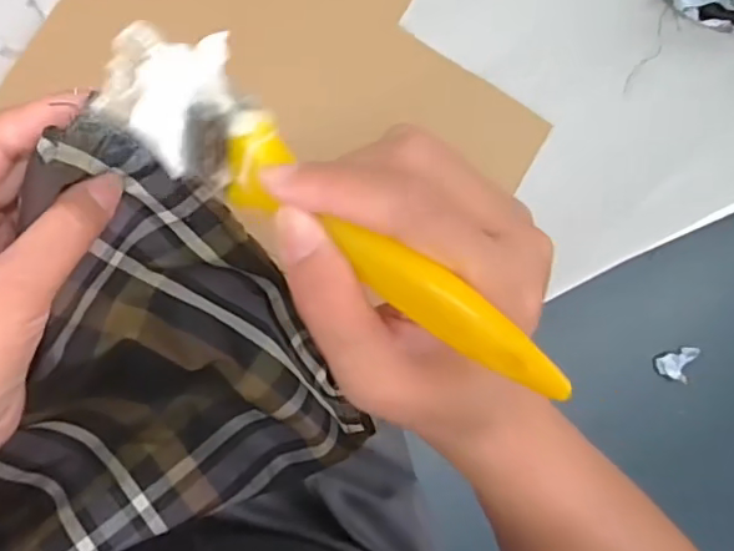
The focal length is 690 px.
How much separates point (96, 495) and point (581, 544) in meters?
0.209

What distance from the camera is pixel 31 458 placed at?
12.70 inches

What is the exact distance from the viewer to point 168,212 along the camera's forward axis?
0.269 m

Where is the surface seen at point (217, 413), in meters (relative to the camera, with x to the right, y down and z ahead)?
(-0.074, 0.067, 0.344)

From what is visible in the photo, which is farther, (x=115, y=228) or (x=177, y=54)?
(x=115, y=228)

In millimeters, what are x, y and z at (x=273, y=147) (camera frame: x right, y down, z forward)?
(-29, -39, 206)

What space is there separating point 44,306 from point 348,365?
0.105 meters

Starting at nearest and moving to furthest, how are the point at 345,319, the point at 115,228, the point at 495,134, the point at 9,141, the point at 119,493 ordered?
the point at 345,319
the point at 9,141
the point at 115,228
the point at 119,493
the point at 495,134

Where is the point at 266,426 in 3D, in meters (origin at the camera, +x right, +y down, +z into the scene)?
(-0.050, 0.073, 0.345)

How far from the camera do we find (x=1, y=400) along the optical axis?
0.744ft

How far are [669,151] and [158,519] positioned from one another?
0.416 m

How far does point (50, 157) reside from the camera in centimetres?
22.7

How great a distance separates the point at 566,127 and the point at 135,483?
0.386m

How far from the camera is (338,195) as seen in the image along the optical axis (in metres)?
0.188

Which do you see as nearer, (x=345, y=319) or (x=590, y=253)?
(x=345, y=319)

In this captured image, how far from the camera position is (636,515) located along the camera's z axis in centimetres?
32.3

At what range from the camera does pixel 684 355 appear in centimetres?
127.3

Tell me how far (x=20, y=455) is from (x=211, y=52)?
0.700 ft

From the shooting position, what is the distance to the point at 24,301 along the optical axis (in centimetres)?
22.0

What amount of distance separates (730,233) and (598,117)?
0.973 meters

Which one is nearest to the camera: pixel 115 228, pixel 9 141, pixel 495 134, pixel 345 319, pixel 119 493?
pixel 345 319

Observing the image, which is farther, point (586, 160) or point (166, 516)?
point (586, 160)

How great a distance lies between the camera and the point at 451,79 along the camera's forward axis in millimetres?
485
